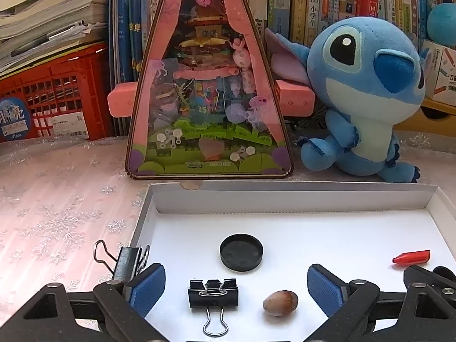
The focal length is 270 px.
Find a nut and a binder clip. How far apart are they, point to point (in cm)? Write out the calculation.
Nut: pixel (280, 302), depth ≈ 16.8 cm
Binder clip: pixel (214, 294), depth ≈ 17.3 cm
Offset across the image ≈ 4.3 cm
Depth offset = 17.3 - 16.8 = 0.5 cm
Straight-line distance = sqrt(offset across the image^2 + depth offset^2) = sqrt(4.3^2 + 0.5^2) = 4.3 cm
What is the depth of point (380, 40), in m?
0.206
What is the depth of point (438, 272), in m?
0.190
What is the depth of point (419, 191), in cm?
24.6
